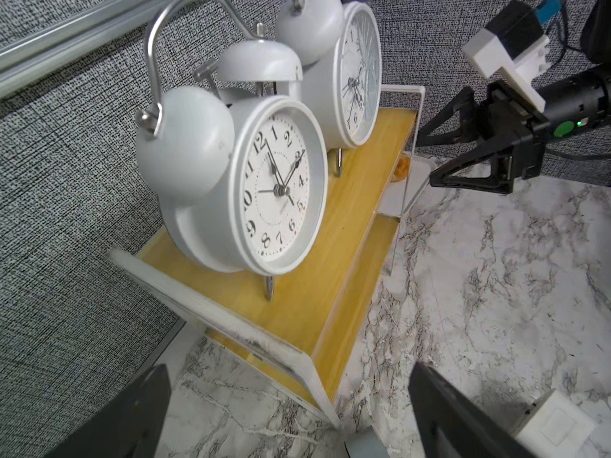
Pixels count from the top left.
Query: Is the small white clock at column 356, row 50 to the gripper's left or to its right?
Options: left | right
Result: right
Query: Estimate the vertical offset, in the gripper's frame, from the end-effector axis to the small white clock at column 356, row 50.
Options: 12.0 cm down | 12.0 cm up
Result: 12.0 cm up
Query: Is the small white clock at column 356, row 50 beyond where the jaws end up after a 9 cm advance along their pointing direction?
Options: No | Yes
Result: Yes
